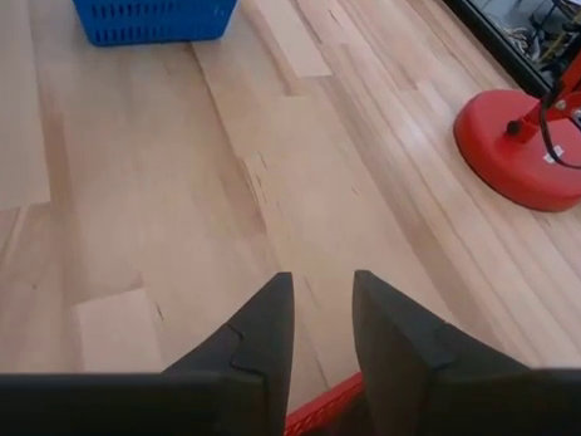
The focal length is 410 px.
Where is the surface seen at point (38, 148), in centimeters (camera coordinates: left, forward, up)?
(18.5, 29.6, 5.1)

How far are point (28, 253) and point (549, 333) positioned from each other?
1.243 ft

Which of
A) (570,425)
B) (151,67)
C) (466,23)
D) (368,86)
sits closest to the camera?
(570,425)

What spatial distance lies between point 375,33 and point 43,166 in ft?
1.30

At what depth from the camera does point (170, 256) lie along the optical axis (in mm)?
276

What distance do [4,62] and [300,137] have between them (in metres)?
0.25

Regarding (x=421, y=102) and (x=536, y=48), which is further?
(x=536, y=48)

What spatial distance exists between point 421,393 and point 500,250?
1.073 ft

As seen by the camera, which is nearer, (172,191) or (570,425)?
(570,425)

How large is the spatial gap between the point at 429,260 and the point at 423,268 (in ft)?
0.03

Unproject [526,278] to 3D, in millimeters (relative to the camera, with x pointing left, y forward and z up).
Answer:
(-199, 341, -51)

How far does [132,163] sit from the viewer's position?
30.8 cm

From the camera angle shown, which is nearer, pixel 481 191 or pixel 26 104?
pixel 26 104

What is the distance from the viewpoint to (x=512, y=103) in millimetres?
428

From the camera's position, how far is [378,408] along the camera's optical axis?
0.282 ft

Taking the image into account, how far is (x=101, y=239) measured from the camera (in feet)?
0.89

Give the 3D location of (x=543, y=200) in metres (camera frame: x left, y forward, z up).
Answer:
(-0.237, 0.378, 0.016)

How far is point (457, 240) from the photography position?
1.132 ft

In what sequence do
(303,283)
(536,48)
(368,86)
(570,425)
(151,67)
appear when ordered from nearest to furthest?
(570,425) < (303,283) < (151,67) < (368,86) < (536,48)

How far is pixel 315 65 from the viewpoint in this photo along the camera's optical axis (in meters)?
0.43

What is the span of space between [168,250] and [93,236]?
5.0cm

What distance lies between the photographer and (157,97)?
0.35 m

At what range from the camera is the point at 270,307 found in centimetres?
8.1
